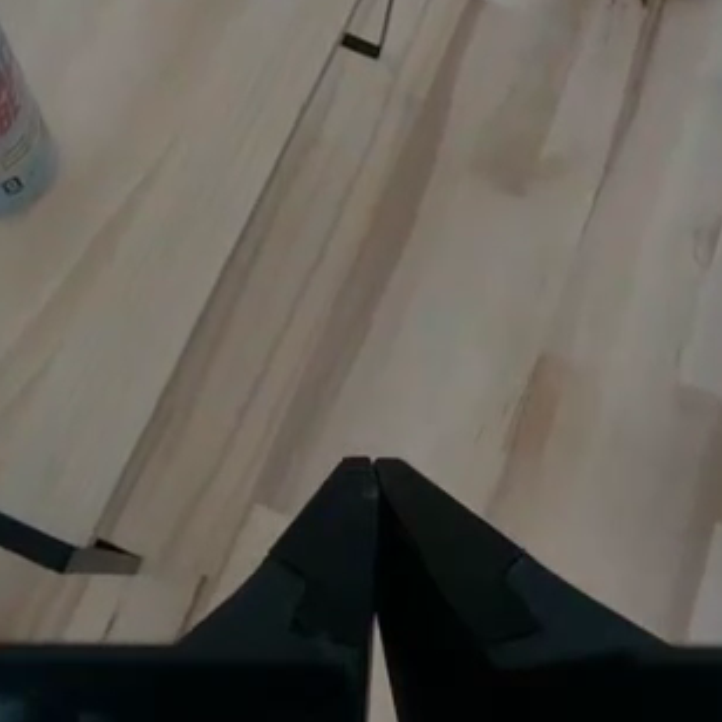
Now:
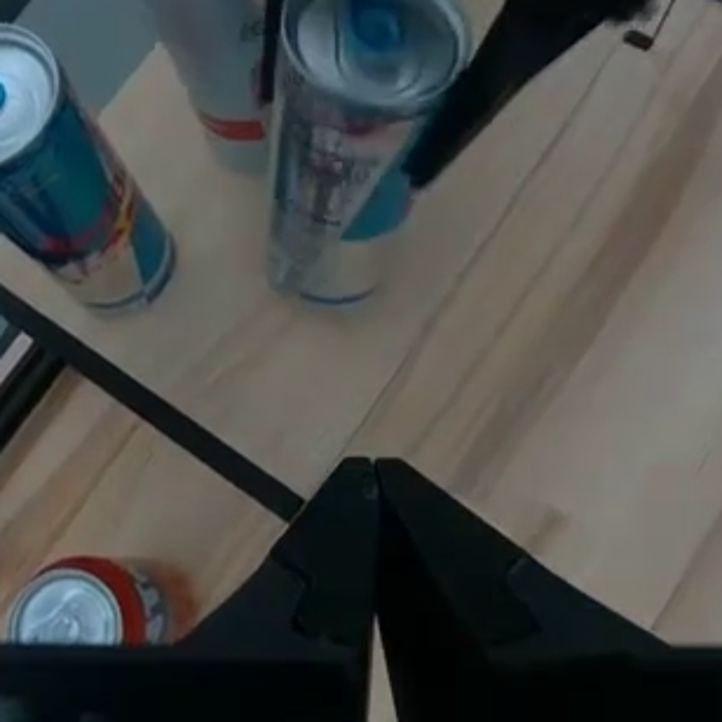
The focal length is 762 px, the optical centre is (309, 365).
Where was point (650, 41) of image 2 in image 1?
[377, 48]
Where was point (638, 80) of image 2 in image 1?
[373, 87]
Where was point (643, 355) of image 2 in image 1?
[413, 342]
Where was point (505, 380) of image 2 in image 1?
[290, 387]
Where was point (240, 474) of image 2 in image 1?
[1, 534]
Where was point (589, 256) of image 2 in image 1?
[351, 257]
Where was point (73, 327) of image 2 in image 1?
out of view
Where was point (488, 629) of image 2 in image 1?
on the gripper
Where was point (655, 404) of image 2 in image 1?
[430, 386]
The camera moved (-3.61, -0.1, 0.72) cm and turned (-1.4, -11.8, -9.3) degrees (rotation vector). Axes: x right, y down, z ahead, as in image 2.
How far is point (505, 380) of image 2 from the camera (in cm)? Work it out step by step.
Same point in image 1: (290, 387)
Lens distortion: small
Corrected for the turn = (290, 387) rotated by (1.4, 11.8, 9.3) degrees = (446, 378)
Shift in x = 446 - 505 = -59 px
Pixels from centre = 446 - 309 = 137 px
Depth = (focal length × move right - pixels from centre × move ahead) / shift = (762 × (-3.61) - 137 × 0.72) / (-59) = (-2750.82 - 98.64) / (-59) = -2849.46 / (-59) = 48.3 cm
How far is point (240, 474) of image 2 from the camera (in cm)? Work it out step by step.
Same point in image 1: (1, 534)
Lens distortion: small
Corrected for the turn = (1, 534) rotated by (1.4, 11.8, 9.3) degrees = (152, 469)
Shift in x = 152 - 240 = -88 px
Pixels from centre = 152 - 309 = -157 px
Depth = (focal length × move right - pixels from centre × move ahead) / shift = (762 × (-3.61) - (-157) × 0.72) / (-88) = (-2750.82 - (-113.04)) / (-88) = -2637.78 / (-88) = 30.0 cm
